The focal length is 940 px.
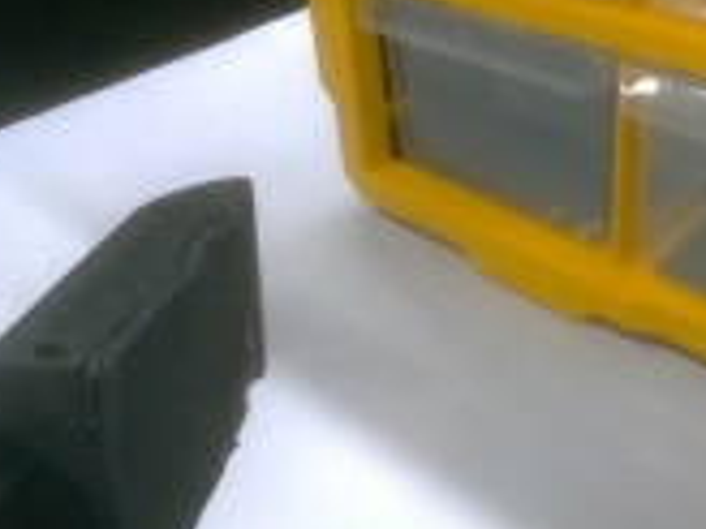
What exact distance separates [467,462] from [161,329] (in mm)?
233

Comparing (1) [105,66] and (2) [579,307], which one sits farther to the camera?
(1) [105,66]

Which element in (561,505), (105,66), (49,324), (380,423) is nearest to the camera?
(49,324)

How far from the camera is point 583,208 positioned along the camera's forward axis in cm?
32.8

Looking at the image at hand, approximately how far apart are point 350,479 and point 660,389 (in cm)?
10.6

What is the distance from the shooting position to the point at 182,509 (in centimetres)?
8.3

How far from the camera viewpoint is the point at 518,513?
0.278m

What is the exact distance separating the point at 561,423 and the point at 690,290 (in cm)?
6.3

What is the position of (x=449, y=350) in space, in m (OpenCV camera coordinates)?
(0.036, 0.030, 0.338)

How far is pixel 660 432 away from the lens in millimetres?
294

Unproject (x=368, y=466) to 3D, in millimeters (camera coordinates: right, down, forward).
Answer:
(6, 62, 301)

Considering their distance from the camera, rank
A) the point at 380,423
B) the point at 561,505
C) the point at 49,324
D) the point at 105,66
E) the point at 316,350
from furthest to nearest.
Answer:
the point at 105,66 → the point at 316,350 → the point at 380,423 → the point at 561,505 → the point at 49,324

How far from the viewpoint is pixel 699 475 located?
0.279m

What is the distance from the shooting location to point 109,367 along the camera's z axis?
0.229 feet

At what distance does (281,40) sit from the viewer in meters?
0.572

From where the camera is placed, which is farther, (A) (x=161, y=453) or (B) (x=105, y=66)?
(B) (x=105, y=66)

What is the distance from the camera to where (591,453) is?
29.1 cm

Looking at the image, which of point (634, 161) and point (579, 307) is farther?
point (579, 307)

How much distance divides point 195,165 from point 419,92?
0.457 feet

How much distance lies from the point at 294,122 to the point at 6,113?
0.529ft

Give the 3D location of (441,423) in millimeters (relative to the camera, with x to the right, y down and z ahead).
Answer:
(30, 52, 312)

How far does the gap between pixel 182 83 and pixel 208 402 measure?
18.50 inches

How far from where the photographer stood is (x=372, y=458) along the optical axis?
11.97 inches
